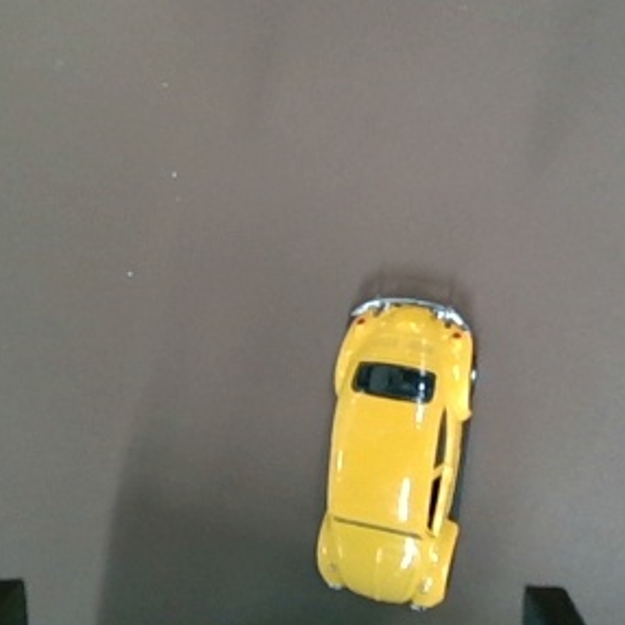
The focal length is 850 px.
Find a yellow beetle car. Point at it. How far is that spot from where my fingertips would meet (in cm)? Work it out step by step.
Where the fingertips would meet: pixel (282, 604), depth ~ 16.4 cm
Yellow beetle car: pixel (403, 375), depth ~ 26.9 cm
Ahead = object depth - fingertip depth = 26.9 - 16.4 = 10.5 cm
Right of the fingertips ~ 3.2 cm
Down from the fingertips ~ -3.5 cm
Distance = sqrt(ahead**2 + right**2 + down**2) = sqrt(10.5**2 + 3.2**2 + (-3.5)**2) = 11.5 cm
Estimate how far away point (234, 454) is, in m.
0.32
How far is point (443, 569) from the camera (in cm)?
28.7
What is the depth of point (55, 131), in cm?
32.2
